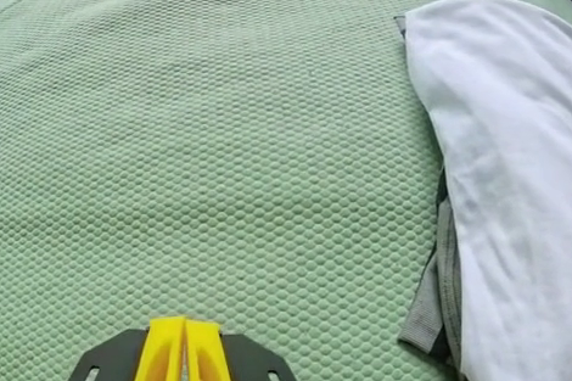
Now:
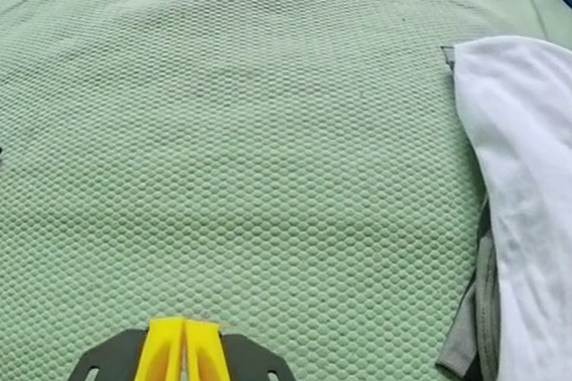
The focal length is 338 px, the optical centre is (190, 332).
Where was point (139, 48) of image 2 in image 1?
[92, 53]
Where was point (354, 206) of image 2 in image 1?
[302, 183]
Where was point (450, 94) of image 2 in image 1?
[404, 62]
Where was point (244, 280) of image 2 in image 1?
[191, 268]
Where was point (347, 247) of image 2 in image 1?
[295, 226]
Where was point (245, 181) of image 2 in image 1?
[190, 171]
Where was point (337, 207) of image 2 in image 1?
[284, 186]
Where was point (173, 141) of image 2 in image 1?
[122, 139]
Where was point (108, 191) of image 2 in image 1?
[63, 193]
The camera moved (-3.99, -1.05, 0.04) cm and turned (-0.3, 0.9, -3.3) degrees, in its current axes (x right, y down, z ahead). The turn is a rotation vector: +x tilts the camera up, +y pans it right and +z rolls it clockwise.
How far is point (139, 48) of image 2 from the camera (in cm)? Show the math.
Same point in image 1: (92, 53)
Lens distortion: too large to triangulate
Depth by eye ≈ 29.5 cm
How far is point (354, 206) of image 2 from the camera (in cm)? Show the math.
Same point in image 1: (302, 183)
Lens distortion: too large to triangulate
Depth by eye ≈ 23.5 cm
